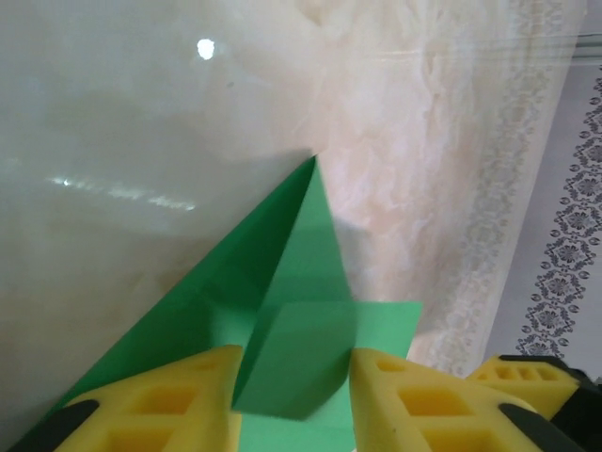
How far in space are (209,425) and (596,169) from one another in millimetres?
781

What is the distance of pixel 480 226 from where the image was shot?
32.6 cm

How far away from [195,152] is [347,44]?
0.063 meters

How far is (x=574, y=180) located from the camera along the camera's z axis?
637mm

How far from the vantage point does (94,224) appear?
6.5 cm

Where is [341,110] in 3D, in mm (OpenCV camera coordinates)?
(15, -37, 117)

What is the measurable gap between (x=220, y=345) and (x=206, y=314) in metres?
0.012

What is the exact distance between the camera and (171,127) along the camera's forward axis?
0.072 m

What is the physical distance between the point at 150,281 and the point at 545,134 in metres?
0.633

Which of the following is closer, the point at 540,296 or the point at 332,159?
the point at 332,159

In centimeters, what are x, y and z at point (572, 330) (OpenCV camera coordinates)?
(47.2, 17.3, 62.2)

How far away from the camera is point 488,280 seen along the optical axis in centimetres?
44.1

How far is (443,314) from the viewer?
29.7 centimetres

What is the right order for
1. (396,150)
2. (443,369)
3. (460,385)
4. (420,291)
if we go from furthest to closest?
(443,369) → (420,291) → (396,150) → (460,385)

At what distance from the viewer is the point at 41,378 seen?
65 mm

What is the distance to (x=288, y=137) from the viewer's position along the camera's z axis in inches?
3.94

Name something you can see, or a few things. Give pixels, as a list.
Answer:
- green paper (282, 254)

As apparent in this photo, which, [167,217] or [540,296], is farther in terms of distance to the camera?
[540,296]
